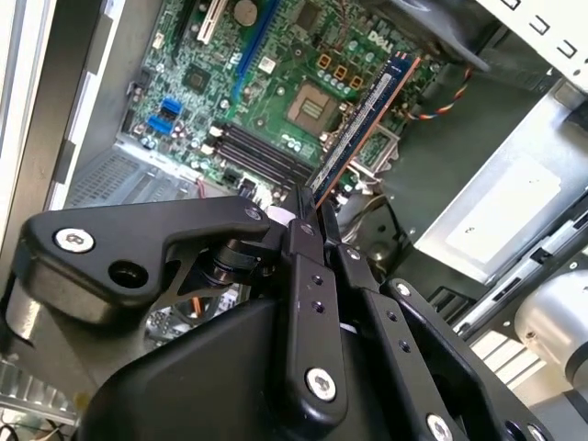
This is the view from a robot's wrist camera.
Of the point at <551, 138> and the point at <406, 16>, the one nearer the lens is the point at <406, 16>.
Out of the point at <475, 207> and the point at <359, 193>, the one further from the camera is the point at <359, 193>.
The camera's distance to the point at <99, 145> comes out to 0.34 m.
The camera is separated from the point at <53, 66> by 0.19 m.
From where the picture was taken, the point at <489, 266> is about 0.29 m away.
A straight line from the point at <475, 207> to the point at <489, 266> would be 0.06 m long.
